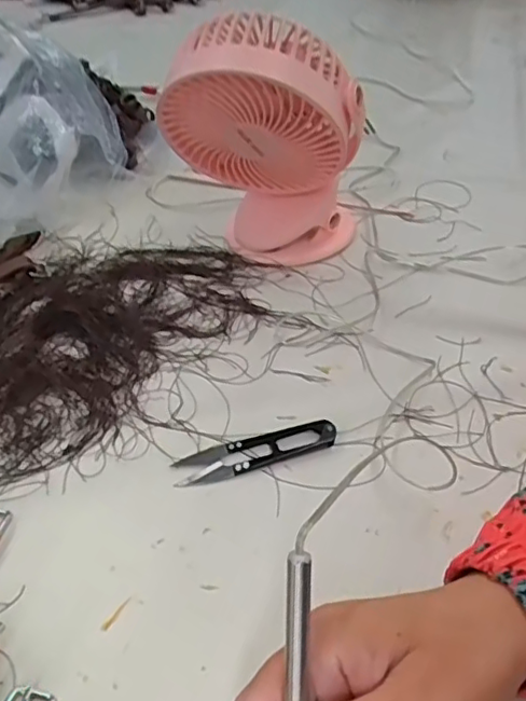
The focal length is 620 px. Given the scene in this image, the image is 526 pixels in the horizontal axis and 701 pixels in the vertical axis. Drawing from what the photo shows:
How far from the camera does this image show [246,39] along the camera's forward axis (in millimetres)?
378

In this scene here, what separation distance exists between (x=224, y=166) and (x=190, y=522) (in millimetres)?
277

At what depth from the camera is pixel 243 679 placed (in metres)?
0.294

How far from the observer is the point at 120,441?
1.260 feet

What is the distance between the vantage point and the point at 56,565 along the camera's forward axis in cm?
33.2

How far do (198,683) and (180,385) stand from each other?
0.190 metres

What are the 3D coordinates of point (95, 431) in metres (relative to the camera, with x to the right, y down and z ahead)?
(-0.106, 0.052, 0.389)

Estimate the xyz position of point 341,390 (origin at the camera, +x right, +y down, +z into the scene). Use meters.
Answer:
(0.053, 0.028, 0.418)

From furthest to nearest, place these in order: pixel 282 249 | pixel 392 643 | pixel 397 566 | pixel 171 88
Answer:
pixel 282 249 > pixel 171 88 > pixel 397 566 > pixel 392 643

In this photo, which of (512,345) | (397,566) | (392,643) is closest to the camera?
(392,643)

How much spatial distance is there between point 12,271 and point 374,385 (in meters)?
0.291

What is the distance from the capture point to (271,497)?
364 millimetres

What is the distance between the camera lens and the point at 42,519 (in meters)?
0.349

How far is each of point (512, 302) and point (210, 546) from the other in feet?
0.989

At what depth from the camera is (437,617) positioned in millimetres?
232

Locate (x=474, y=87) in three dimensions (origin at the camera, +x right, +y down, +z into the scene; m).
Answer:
(0.257, -0.318, 0.753)

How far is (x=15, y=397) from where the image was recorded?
40.5 centimetres

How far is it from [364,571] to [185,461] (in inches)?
4.87

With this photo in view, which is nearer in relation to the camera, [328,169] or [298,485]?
[298,485]

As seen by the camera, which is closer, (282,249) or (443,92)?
(282,249)

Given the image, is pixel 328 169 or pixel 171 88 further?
pixel 328 169

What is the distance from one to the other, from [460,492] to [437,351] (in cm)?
11.9

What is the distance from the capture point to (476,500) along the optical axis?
1.185 feet
